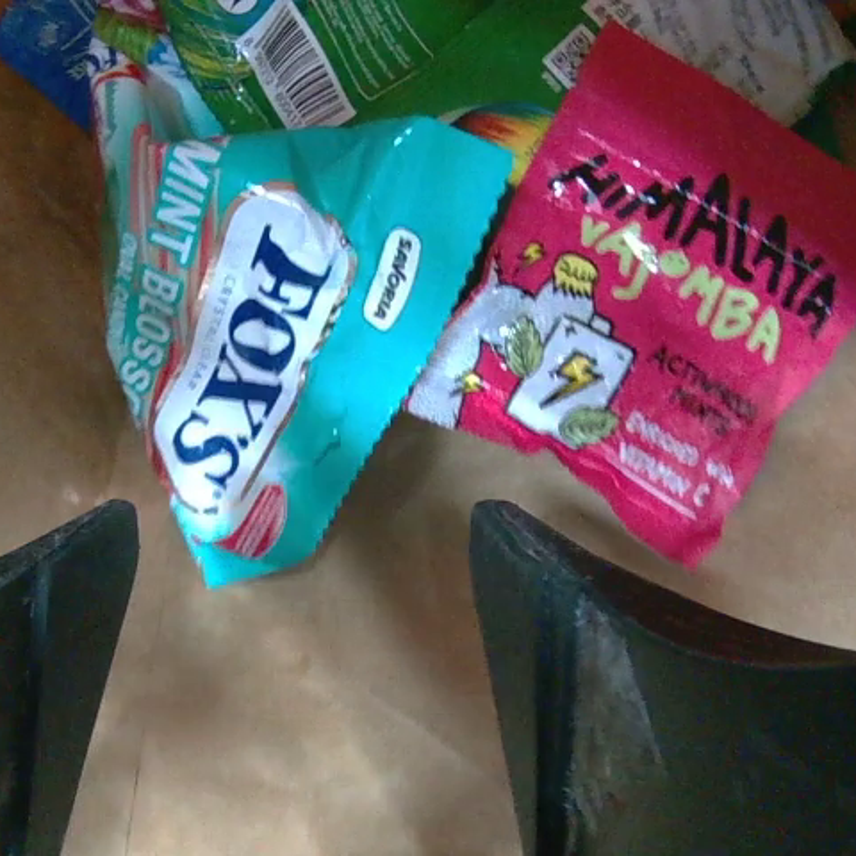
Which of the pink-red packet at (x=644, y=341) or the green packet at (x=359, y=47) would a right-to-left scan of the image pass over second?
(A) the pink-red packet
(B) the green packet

B

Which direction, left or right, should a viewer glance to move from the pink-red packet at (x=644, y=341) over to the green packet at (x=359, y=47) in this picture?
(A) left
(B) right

A

